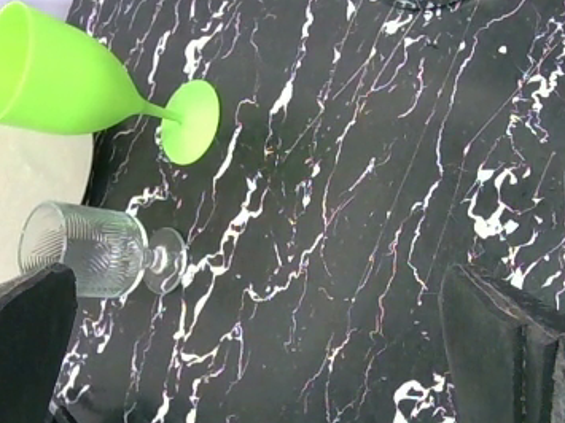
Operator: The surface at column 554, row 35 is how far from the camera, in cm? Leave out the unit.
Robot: 33.9
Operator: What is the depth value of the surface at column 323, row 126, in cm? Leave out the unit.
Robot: 44.0
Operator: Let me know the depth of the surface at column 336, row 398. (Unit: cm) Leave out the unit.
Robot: 39.8
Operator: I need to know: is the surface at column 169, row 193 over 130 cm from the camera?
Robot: no
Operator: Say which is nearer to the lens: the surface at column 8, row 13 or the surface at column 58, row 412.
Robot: surface at column 8, row 13
